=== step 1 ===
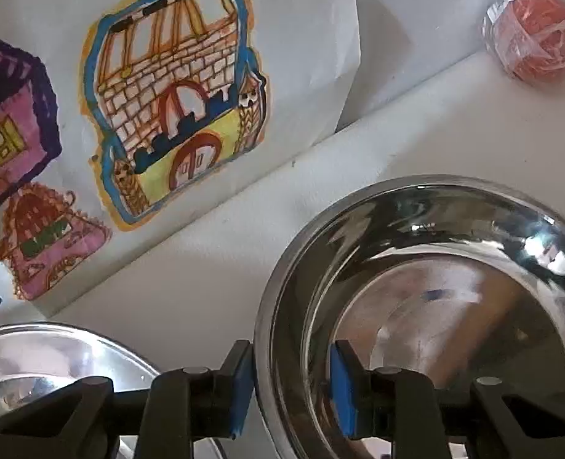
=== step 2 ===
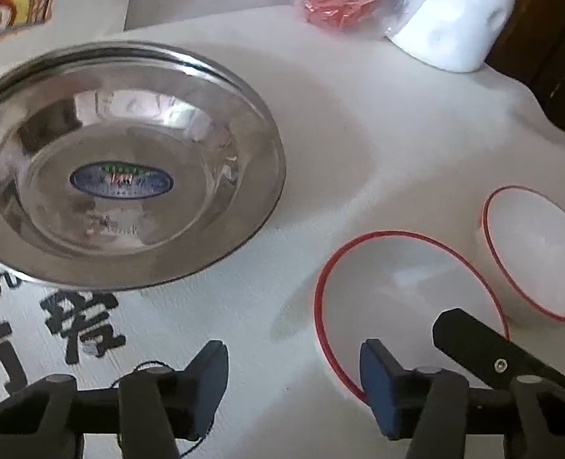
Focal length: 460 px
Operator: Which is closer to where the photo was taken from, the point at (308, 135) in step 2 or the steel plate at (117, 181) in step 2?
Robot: It looks like the steel plate at (117, 181) in step 2 is nearer.
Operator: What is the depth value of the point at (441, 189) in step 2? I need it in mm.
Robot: Looks like 278 mm.
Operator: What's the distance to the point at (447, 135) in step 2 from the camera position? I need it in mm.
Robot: Depth: 316 mm.
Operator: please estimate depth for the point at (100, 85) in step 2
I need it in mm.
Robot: 229 mm, roughly.
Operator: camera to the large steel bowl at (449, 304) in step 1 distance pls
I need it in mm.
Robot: About 181 mm from the camera.
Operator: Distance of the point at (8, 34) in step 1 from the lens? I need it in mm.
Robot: Its depth is about 105 mm.
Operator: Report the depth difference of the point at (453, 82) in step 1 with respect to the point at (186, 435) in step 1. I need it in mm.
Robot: 218 mm farther.
